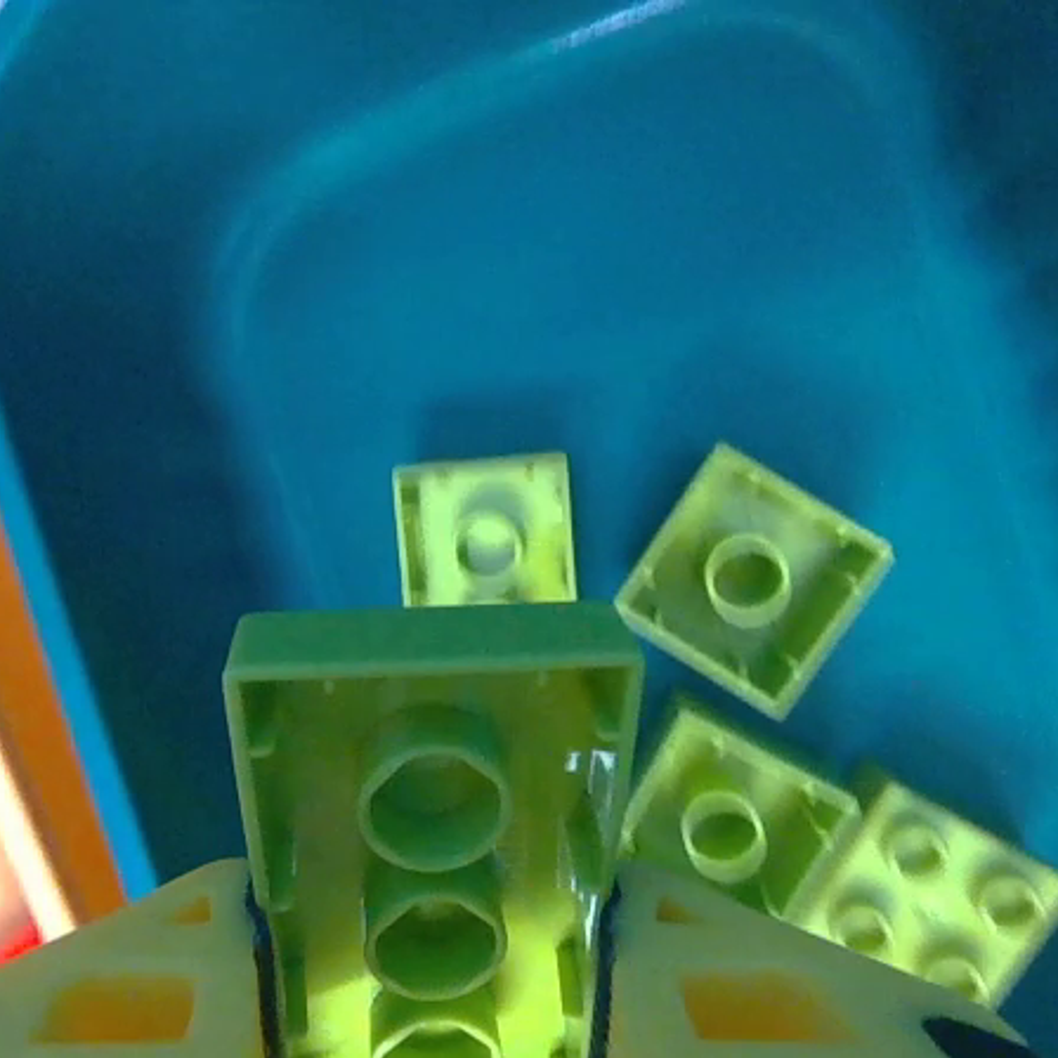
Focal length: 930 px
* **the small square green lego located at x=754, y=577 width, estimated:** 3.2cm
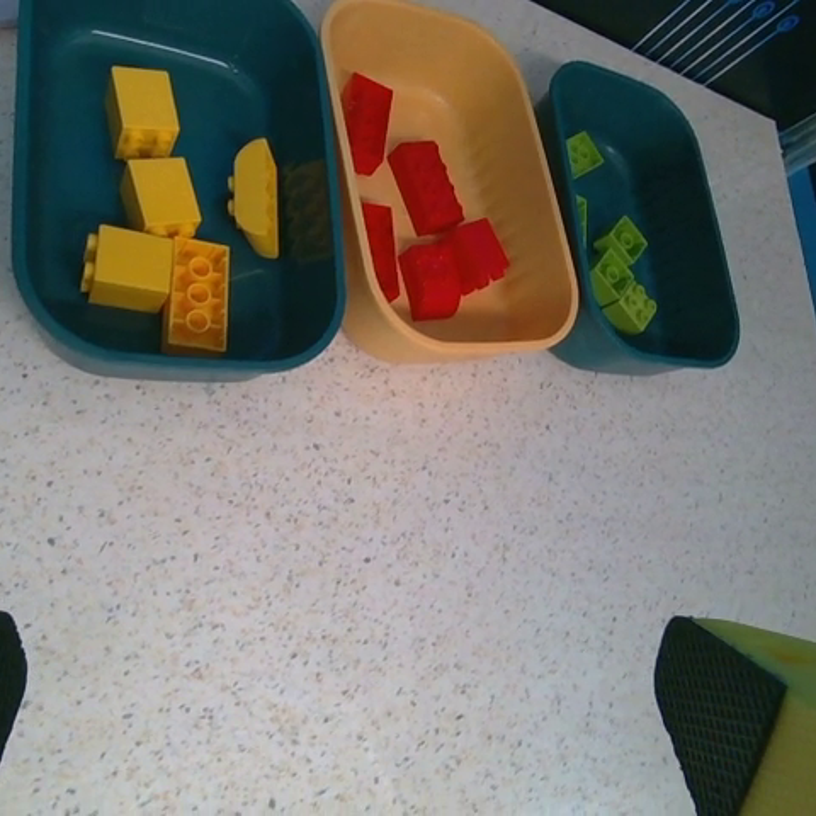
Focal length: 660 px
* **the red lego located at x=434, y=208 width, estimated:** 3.5cm
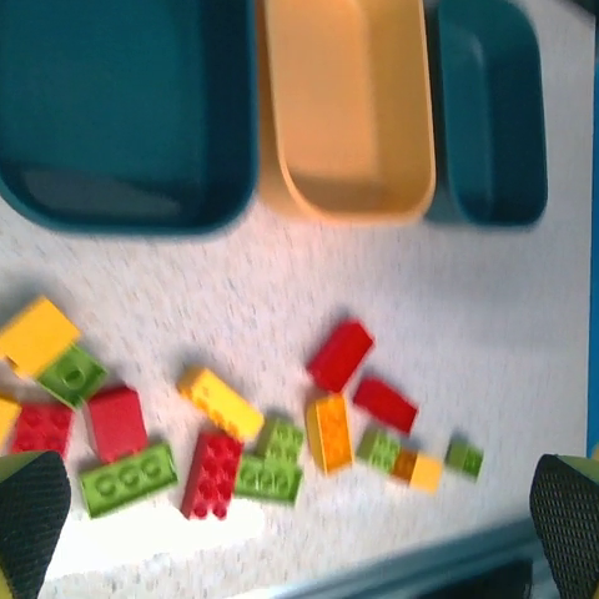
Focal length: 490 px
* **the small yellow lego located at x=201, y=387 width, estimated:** 2.5cm
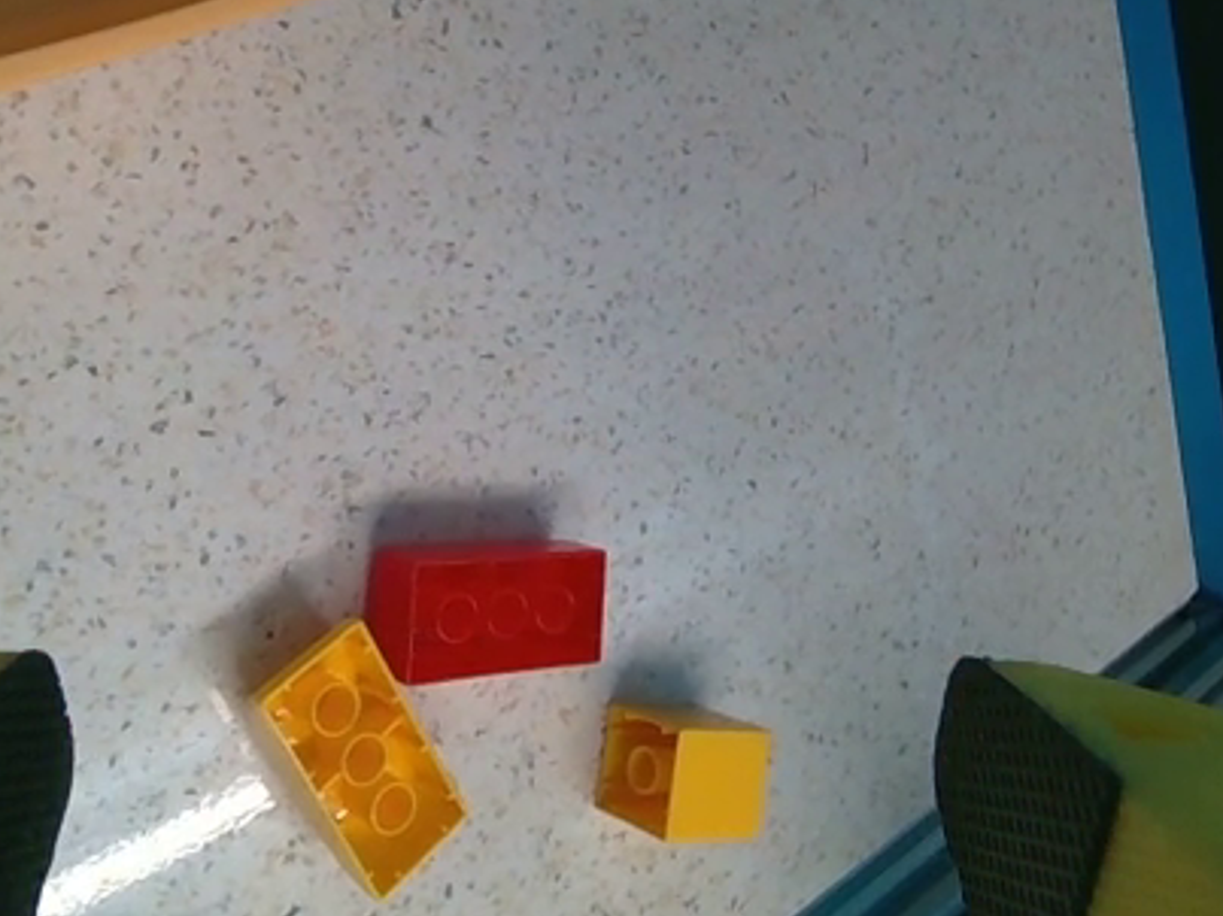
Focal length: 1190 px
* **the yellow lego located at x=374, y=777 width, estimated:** 3.0cm
